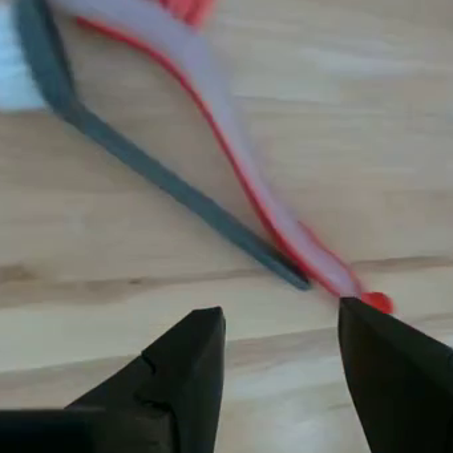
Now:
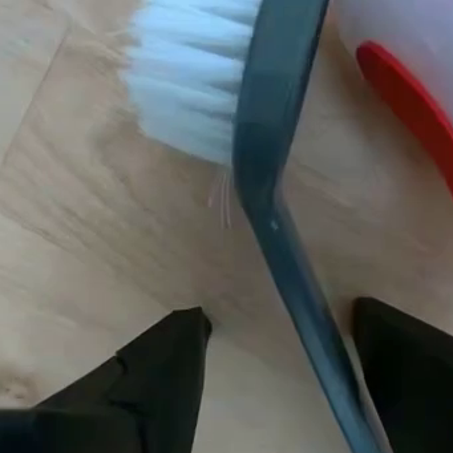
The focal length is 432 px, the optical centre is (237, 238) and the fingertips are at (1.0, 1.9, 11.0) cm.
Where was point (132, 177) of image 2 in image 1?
[6, 136]
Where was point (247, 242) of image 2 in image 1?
[83, 139]
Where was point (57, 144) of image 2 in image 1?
out of view
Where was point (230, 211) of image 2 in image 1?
[63, 129]
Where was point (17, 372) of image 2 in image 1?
[11, 265]
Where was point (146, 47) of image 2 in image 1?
out of view
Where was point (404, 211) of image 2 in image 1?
[148, 81]
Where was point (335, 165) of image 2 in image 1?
[101, 75]
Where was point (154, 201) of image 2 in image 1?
[23, 142]
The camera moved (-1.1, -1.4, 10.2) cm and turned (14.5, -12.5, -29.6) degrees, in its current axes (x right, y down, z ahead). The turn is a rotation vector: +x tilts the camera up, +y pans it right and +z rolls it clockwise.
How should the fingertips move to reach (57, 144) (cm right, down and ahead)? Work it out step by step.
In image 1: out of view, so can't triangulate
Depth ≈ 9.9 cm
Right of the camera = (x - centre x) · depth / focal length = (57 - 237) · 9.9 / 432 = -4.1 cm
Down from the camera = (y - centre y) · depth / focal length = (144 - 238) · 9.9 / 432 = -2.2 cm
Offset = (right, down, depth) - fingertips = (-4.1, -2.2, 9.9) - (1.0, 1.9, 11.0) = (-5.1, -4.1, -1.1) cm
Is that point where the fingertips would close? no
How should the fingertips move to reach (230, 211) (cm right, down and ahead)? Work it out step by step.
In image 1: (63, 129)
Lens distortion: small, but there's too little parallax to triangulate reliably
Depth ≈ 10.2 cm
Right of the camera = (x - centre x) · depth / focal length = (230 - 237) · 10.2 / 432 = -0.2 cm
Down from the camera = (y - centre y) · depth / focal length = (211 - 238) · 10.2 / 432 = -0.6 cm
Offset = (right, down, depth) - fingertips = (-0.2, -0.6, 10.2) - (1.0, 1.9, 11.0) = (-1.2, -2.5, -0.8) cm
Is that point where the fingertips would close? no
